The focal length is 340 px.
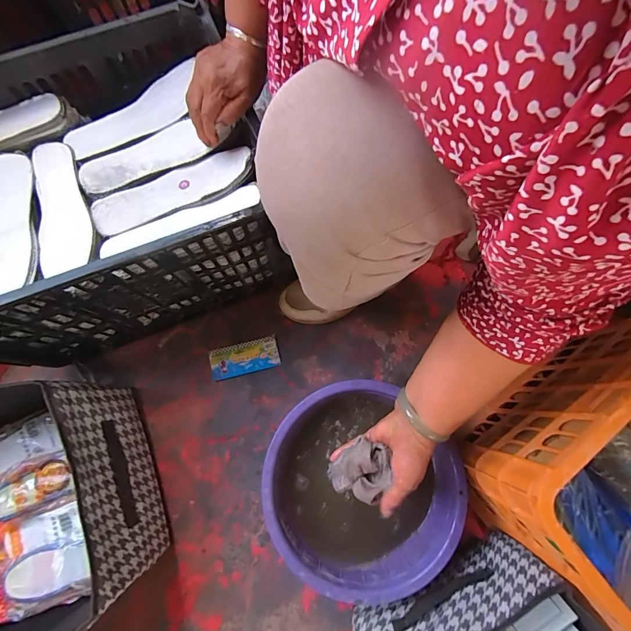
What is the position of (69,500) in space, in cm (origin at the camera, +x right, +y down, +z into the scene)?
(-38.8, 29.2, 53.2)

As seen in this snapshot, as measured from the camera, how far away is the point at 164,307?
0.581 metres

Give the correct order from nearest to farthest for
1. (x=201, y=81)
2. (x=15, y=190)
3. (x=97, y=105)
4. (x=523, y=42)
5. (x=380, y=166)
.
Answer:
(x=523, y=42), (x=380, y=166), (x=201, y=81), (x=15, y=190), (x=97, y=105)

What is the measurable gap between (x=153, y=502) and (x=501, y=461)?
52.4 centimetres

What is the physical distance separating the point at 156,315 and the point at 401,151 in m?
0.558

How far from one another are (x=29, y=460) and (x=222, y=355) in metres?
0.335

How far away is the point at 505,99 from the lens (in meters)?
0.120

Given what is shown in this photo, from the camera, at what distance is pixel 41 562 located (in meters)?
0.506

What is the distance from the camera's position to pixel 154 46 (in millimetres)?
488

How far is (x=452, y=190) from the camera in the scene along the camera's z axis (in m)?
0.196

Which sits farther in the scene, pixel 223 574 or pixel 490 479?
pixel 223 574

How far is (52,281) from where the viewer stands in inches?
14.75

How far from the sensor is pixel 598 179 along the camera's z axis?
113 mm

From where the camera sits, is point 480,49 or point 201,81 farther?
point 201,81

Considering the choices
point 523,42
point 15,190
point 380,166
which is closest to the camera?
point 523,42

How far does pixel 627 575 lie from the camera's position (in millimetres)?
396

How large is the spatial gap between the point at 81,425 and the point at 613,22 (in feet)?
1.983

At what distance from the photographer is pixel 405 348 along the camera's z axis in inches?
25.13

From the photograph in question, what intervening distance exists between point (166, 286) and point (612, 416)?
0.574 metres

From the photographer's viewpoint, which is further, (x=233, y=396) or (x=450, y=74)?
(x=233, y=396)

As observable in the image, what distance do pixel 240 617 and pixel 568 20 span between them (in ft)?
2.486

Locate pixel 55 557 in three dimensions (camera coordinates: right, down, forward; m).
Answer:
(-0.389, 0.362, 0.504)

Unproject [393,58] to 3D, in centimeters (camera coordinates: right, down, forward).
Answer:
(3.5, -11.4, 14.9)
